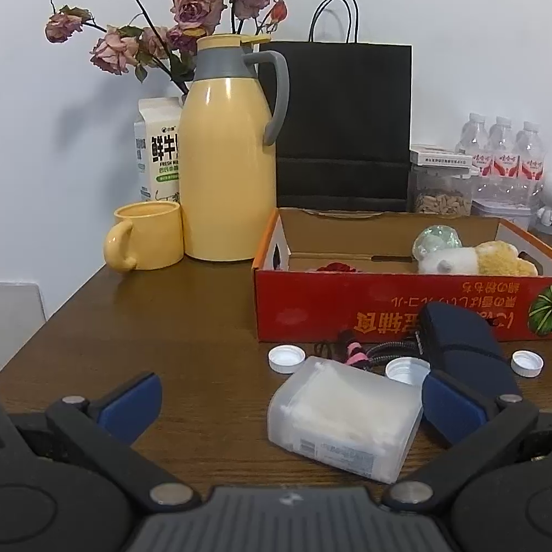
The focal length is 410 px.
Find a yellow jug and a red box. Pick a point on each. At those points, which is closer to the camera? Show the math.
Yellow jug: at (229, 131), depth ≈ 49.9 cm
Red box: at (302, 304), depth ≈ 35.0 cm
Depths: 35.0 < 49.9
Closer to the camera: red box
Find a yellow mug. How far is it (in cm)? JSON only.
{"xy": [144, 240], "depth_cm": 51.9}
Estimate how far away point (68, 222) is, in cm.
81.4
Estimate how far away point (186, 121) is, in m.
0.507
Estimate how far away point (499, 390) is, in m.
0.234
